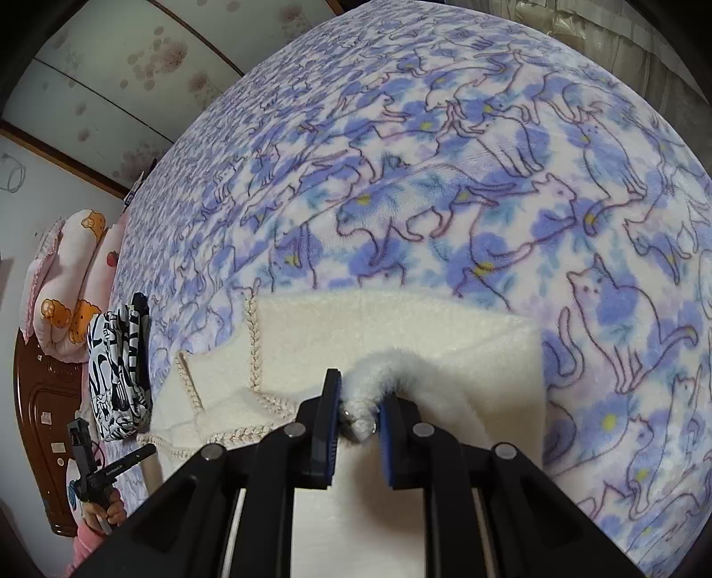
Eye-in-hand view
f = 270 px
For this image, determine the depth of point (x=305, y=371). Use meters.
0.23
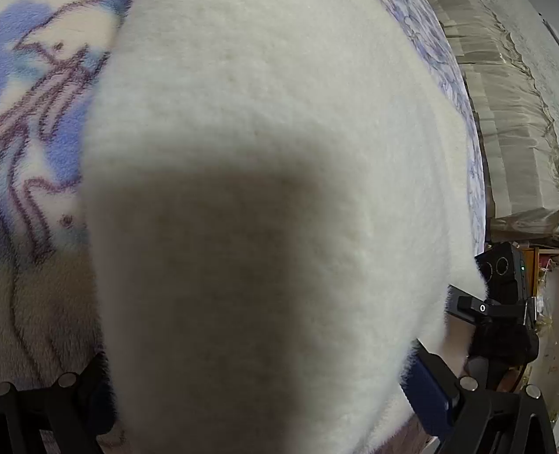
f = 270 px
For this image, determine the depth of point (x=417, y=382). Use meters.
0.08
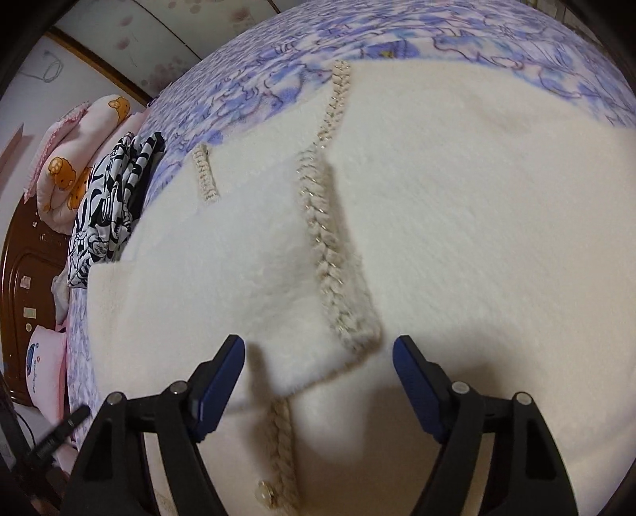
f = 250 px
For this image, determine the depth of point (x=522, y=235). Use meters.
0.09
